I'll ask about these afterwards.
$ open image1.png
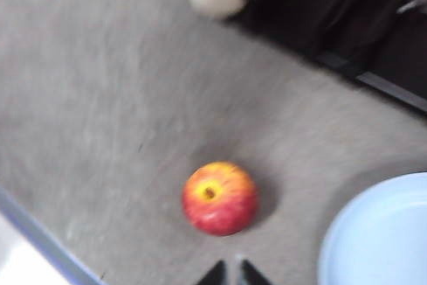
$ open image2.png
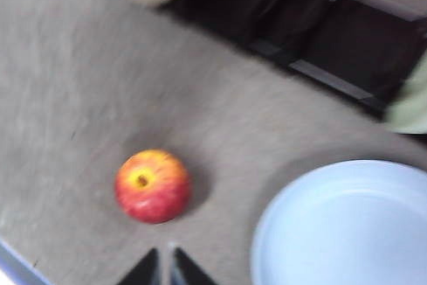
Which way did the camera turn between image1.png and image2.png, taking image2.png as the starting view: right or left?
left
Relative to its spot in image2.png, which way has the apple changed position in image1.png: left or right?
right
